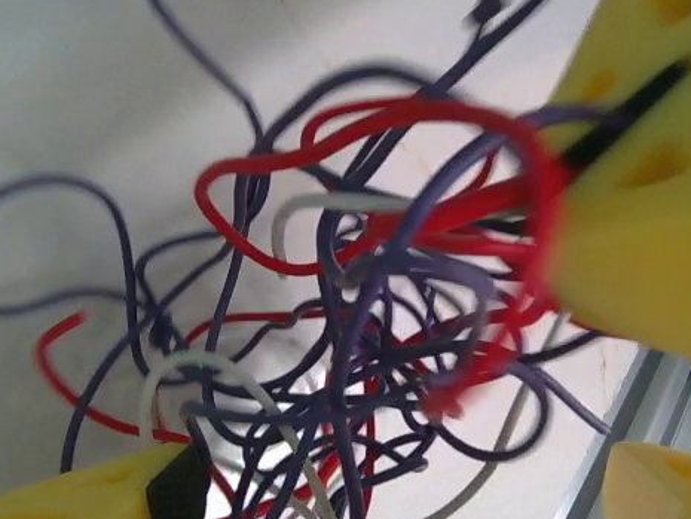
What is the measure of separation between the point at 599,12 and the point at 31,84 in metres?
0.116

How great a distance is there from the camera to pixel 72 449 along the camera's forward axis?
124mm

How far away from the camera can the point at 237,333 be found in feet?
0.484

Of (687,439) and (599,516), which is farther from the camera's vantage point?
(687,439)

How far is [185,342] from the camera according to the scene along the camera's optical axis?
0.453ft

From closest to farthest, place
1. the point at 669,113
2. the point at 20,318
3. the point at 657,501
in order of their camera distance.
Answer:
the point at 669,113, the point at 657,501, the point at 20,318

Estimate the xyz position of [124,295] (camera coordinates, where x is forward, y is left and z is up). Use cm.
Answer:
(13.4, 4.9, -0.8)

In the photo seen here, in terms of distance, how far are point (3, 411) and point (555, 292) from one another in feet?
0.360

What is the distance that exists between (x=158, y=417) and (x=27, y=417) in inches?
1.00

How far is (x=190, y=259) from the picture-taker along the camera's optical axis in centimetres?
14.4

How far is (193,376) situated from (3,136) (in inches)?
2.52

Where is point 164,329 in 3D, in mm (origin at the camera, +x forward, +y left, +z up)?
(137, 41, -16)

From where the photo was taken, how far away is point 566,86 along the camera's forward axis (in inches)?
2.59

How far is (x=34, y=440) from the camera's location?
0.400ft

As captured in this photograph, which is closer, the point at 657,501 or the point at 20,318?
the point at 657,501

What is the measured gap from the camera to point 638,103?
0.054 metres

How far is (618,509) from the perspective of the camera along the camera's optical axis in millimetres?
86

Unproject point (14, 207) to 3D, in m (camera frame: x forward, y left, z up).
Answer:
(0.125, 0.068, 0.011)

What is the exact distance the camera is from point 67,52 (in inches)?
5.26

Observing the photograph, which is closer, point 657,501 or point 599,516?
point 657,501

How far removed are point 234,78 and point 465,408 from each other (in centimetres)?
12.1

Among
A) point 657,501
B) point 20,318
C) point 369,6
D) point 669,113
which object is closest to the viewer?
point 669,113

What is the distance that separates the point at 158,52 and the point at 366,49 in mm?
65
